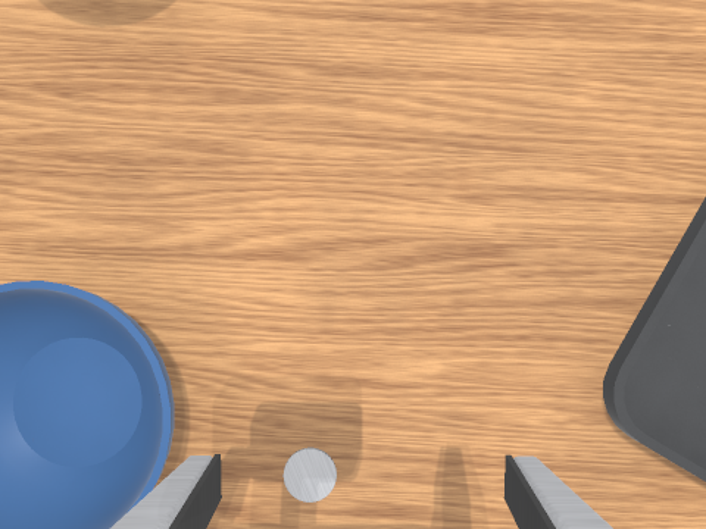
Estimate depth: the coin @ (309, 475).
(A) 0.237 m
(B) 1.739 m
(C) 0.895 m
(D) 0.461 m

(A)

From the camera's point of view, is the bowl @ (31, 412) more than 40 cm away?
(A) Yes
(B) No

(B)

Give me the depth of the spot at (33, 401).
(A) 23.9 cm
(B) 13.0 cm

(A)

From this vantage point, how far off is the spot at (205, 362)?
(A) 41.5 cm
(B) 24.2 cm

(B)

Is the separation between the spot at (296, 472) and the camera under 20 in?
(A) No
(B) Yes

(B)

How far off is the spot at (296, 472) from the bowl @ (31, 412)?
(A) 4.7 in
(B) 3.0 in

(A)

